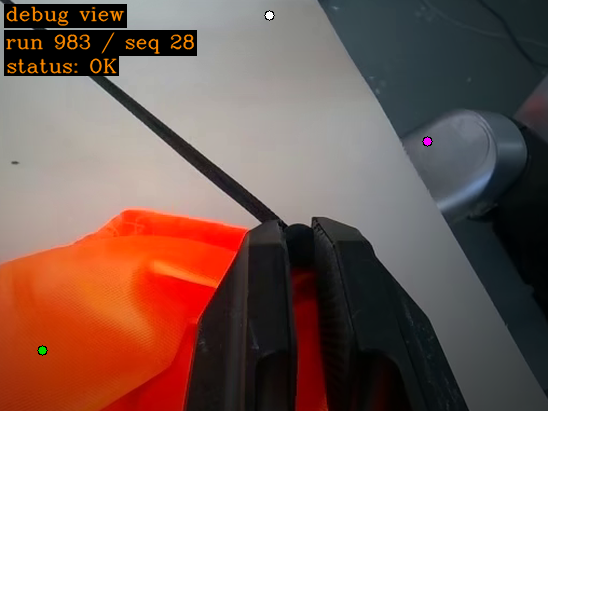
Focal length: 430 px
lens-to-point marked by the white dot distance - 22.9 cm
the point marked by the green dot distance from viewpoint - 11.3 cm
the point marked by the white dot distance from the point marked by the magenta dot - 21.0 cm
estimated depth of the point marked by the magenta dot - 37.9 cm
